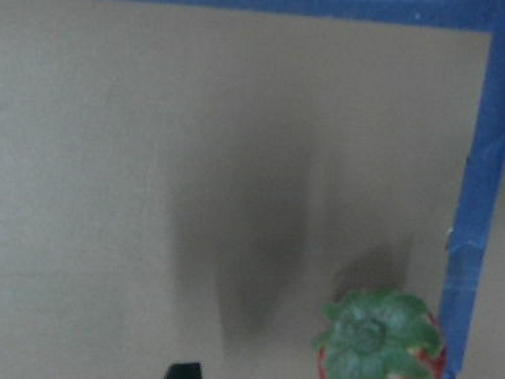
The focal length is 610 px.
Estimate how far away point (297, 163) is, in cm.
15.1
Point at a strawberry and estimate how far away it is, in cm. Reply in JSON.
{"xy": [380, 349], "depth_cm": 14.3}
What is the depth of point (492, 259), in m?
0.168
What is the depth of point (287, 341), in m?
0.166
